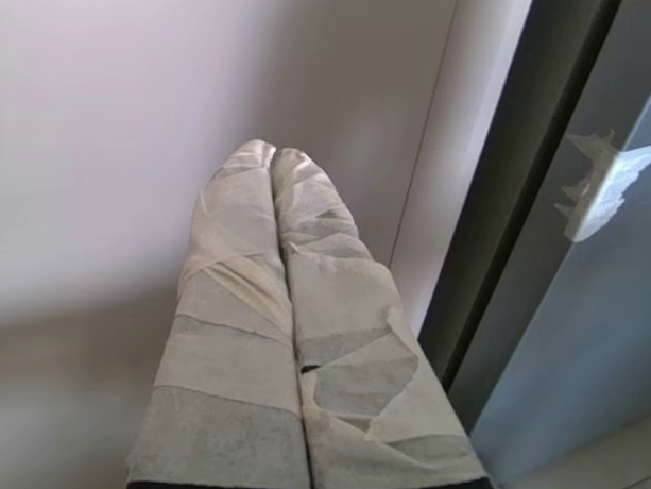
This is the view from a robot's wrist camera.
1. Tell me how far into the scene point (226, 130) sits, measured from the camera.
Approx. 43.6 cm.
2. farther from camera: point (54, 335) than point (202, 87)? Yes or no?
Yes.
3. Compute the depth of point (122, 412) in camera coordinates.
Approx. 59.8 cm.
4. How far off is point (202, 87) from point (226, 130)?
Approx. 4.0 cm.
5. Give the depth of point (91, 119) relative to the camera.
Approx. 37.6 cm.
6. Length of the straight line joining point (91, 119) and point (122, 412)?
Approx. 31.5 cm.
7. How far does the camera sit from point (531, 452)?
Approx. 100.5 cm.
